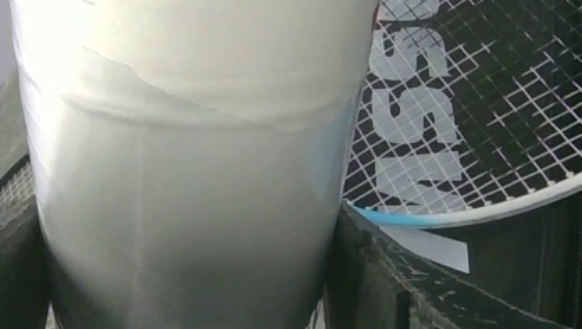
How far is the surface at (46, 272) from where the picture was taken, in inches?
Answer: That's 4.8 in.
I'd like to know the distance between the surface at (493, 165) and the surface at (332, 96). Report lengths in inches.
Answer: ~9.7 in
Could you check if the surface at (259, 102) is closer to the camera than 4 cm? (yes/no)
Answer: No
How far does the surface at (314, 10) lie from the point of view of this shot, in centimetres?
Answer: About 8.9 cm from the camera.
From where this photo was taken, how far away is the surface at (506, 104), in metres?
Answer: Its depth is about 0.330 m.
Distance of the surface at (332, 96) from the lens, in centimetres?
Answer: Estimated at 10.0 cm.
